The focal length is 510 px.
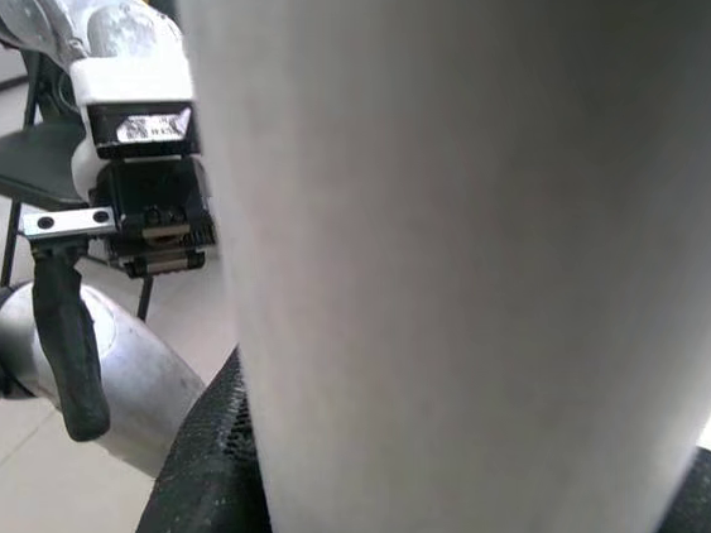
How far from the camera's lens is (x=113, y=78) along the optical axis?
17.1cm

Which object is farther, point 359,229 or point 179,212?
point 179,212

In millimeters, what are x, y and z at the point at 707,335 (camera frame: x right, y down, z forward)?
(34, 7, 49)

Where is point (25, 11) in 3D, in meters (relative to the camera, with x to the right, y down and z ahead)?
(-0.157, -0.121, 0.242)

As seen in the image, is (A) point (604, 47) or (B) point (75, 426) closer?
(A) point (604, 47)

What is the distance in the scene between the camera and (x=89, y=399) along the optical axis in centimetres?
19.2

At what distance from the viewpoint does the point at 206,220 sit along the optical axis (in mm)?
213

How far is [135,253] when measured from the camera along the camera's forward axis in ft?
0.72

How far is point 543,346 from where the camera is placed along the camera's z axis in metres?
0.05

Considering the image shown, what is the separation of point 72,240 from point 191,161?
0.06 metres

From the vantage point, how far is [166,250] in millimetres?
224

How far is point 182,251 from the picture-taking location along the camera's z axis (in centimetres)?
22.8

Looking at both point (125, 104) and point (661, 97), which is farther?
point (125, 104)

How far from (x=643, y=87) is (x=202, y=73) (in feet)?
0.13

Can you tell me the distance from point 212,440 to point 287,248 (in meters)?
0.03

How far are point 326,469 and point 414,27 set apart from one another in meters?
0.05

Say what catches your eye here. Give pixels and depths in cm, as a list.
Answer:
- leg [462, 258]: 4.5 cm

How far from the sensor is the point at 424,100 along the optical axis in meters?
0.04
